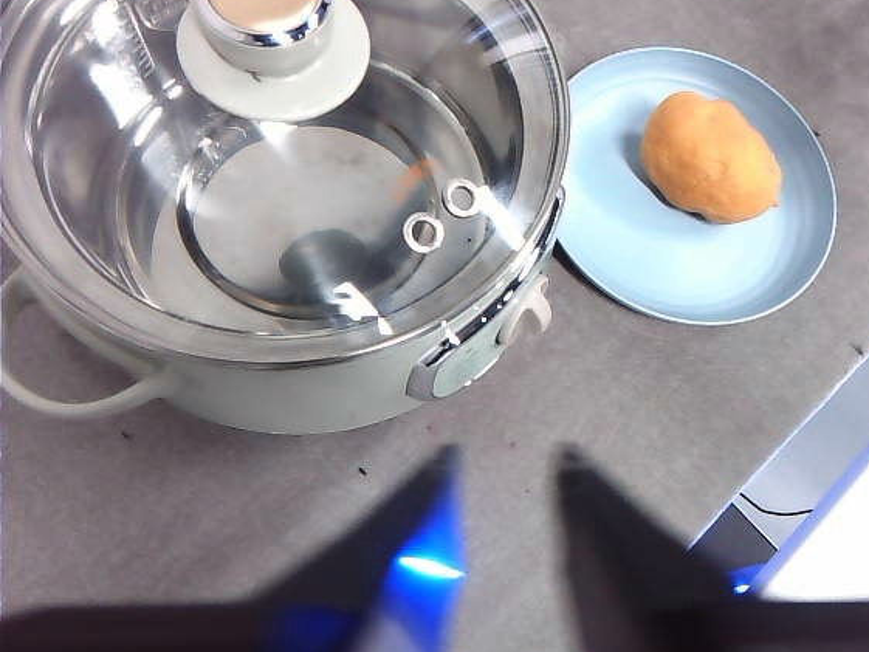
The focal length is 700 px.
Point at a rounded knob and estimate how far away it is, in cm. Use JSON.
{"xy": [264, 2], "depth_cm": 24.5}
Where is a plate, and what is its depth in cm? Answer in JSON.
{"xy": [673, 265], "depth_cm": 44.7}
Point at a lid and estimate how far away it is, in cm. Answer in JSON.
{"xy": [214, 229], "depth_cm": 38.0}
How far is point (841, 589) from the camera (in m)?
0.422
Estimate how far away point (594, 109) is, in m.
0.474
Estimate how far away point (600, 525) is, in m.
0.096
